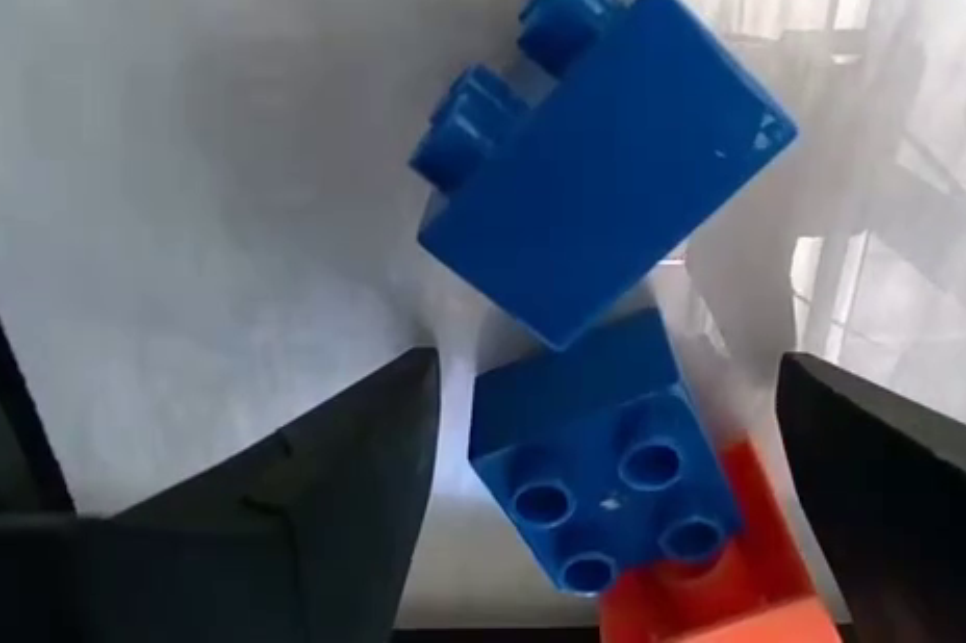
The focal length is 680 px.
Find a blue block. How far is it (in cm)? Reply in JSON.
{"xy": [594, 458], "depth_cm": 8.6}
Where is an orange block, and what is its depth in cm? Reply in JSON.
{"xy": [742, 600], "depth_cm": 9.2}
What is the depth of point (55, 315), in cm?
9.6
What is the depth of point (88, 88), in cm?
8.2
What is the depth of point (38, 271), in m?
0.093
